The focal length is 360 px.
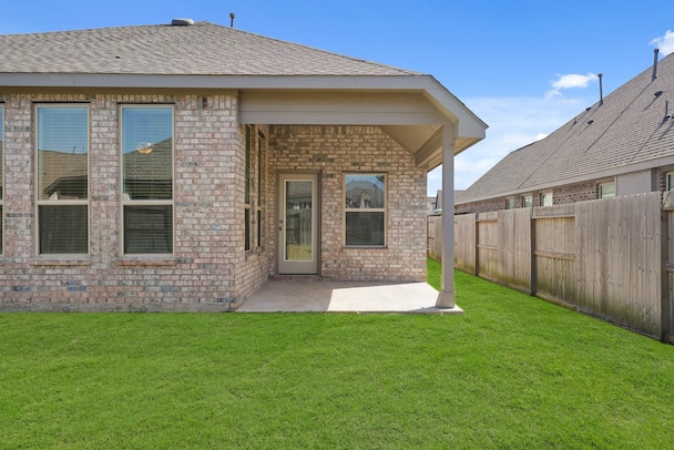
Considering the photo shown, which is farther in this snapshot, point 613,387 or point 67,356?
point 67,356

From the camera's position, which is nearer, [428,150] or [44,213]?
[44,213]

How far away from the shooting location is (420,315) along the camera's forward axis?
5155mm

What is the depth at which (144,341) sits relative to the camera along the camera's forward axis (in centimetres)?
412

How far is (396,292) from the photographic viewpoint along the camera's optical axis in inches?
267

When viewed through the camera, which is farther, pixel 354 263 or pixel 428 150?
pixel 354 263

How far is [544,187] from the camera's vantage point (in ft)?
40.4

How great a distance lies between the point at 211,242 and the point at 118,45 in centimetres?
409

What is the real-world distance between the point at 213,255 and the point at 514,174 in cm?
1498

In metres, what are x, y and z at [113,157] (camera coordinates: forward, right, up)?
(5.42, -3.36, 1.01)

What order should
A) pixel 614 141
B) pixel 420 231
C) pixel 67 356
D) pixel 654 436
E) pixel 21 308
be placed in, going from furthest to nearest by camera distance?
pixel 614 141 > pixel 420 231 > pixel 21 308 > pixel 67 356 > pixel 654 436

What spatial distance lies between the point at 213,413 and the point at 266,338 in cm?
157

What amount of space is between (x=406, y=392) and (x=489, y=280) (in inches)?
262

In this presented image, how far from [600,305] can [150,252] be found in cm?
681

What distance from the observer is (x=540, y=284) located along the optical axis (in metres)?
6.84

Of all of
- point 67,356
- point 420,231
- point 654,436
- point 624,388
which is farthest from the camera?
point 420,231

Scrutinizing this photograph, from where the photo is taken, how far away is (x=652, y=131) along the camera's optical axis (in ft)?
29.2

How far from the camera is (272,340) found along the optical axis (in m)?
4.10

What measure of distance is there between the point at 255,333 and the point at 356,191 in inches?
180

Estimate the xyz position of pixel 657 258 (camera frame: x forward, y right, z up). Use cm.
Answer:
(421, 385, -41)

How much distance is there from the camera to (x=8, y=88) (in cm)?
536

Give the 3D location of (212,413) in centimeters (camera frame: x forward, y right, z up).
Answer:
(262, -91, -138)

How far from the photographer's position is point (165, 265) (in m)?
5.42
